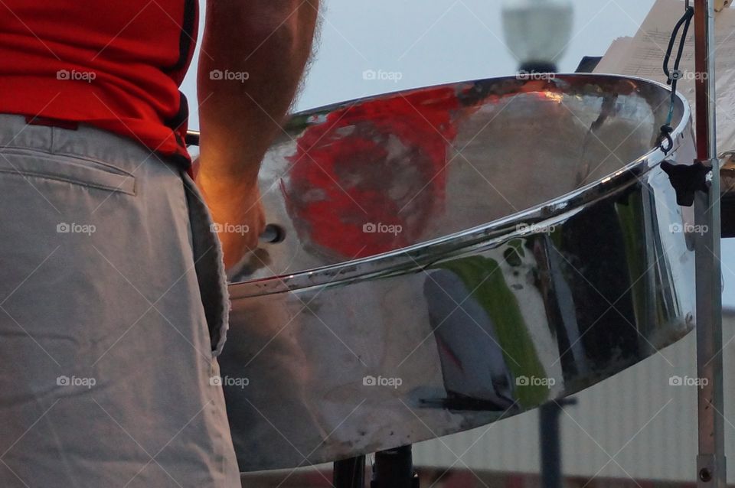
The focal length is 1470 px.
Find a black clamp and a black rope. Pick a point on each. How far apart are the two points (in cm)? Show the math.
Black clamp: at (687, 180), depth ~ 160.7 cm
Black rope: at (674, 74), depth ~ 170.3 cm
Offset across the image ~ 12.6 cm
Depth offset = 170.3 - 160.7 = 9.6 cm
Straight-line distance = sqrt(offset across the image**2 + depth offset**2) = sqrt(12.6**2 + 9.6**2) = 15.8 cm
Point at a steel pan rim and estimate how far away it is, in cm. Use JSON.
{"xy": [478, 230], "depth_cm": 148.6}
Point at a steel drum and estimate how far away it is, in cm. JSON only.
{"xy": [453, 262], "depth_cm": 148.5}
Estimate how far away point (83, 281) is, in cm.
108.6
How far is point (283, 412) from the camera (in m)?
1.503
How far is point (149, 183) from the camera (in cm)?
112.9
